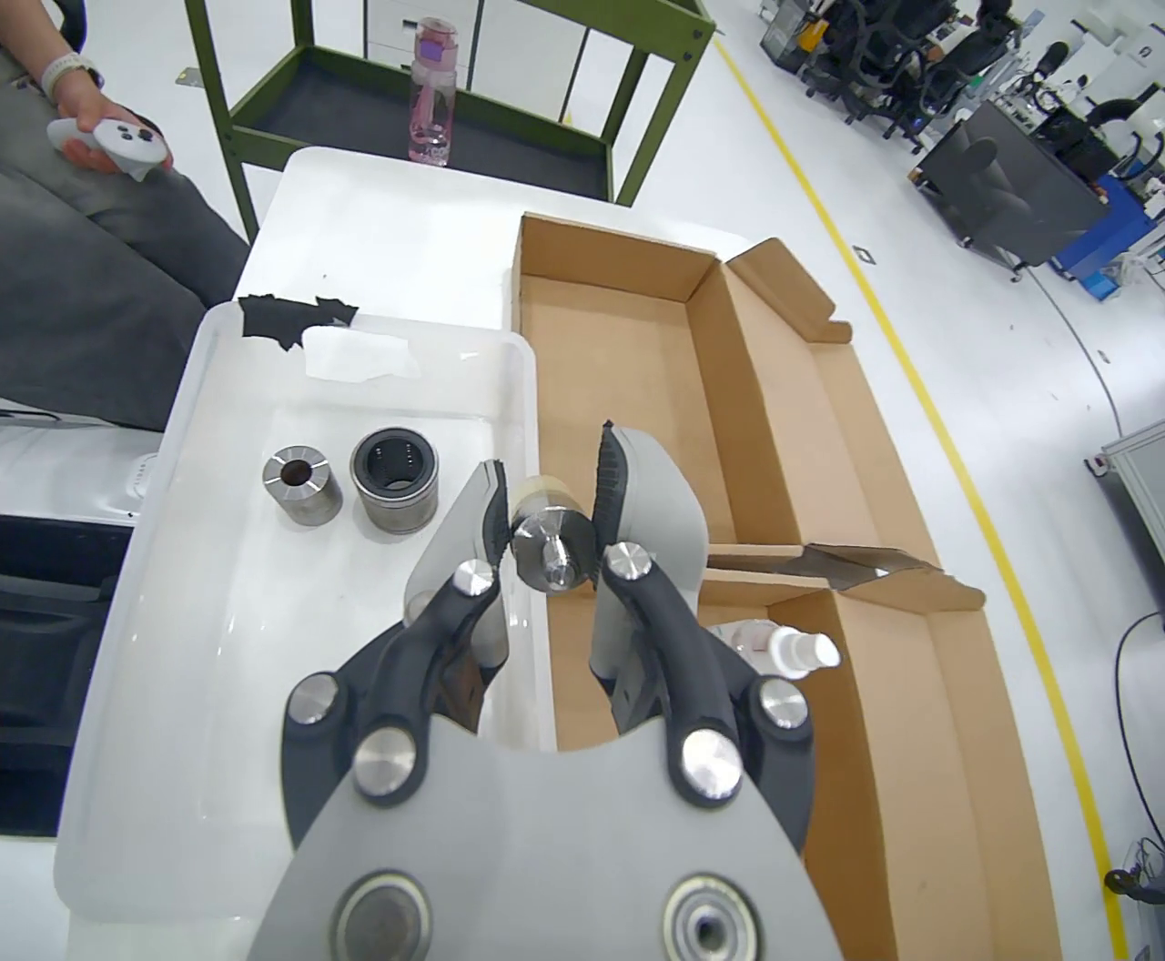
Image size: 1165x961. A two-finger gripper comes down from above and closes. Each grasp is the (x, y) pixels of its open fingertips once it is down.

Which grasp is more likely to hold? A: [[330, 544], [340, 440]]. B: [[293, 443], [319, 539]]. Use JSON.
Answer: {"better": "B", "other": "blocked"}

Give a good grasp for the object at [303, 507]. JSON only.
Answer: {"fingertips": [[300, 545], [313, 439]]}

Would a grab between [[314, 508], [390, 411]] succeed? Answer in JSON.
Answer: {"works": false, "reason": "slips"}

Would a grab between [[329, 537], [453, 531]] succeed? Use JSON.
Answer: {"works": false, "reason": "slips"}

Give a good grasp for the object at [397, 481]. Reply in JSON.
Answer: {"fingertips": [[339, 490], [451, 472]]}

